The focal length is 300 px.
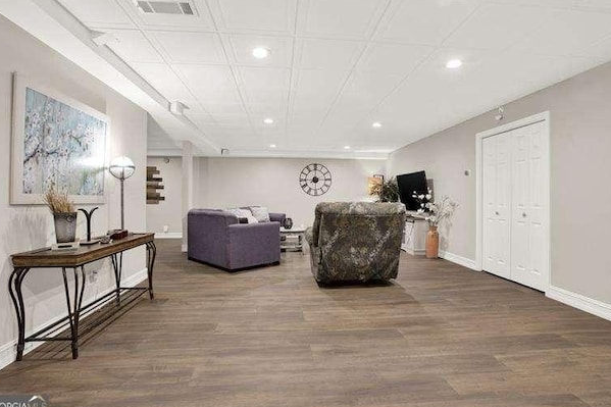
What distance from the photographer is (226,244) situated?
15.4 feet

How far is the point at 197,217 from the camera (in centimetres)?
537

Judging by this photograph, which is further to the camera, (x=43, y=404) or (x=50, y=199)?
(x=50, y=199)

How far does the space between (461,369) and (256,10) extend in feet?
9.34

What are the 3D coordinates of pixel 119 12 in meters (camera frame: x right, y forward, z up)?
(-1.33, 2.17, 1.37)

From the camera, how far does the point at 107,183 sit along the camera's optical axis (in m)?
3.37

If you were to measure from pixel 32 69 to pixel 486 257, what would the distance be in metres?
5.71

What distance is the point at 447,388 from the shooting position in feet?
5.99

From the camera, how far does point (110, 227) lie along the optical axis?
3479 millimetres

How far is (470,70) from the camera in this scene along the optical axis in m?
3.12

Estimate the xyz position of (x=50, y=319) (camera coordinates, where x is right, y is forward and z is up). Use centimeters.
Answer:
(-208, 252, -95)

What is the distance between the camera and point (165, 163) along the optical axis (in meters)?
8.72

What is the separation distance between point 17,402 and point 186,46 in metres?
2.71

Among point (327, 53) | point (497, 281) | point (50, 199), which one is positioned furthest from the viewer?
point (497, 281)

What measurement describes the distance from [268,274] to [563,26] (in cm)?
418

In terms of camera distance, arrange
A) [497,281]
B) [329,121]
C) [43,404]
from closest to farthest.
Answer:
[43,404]
[497,281]
[329,121]

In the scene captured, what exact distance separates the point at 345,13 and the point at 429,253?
4.85m

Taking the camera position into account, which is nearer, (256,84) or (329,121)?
(256,84)

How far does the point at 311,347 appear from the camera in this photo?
233cm

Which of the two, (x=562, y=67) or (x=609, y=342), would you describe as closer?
(x=609, y=342)

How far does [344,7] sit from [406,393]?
8.30 ft

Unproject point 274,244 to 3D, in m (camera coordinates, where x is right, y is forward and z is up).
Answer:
(-0.52, 5.14, -0.69)

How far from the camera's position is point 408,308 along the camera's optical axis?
314cm
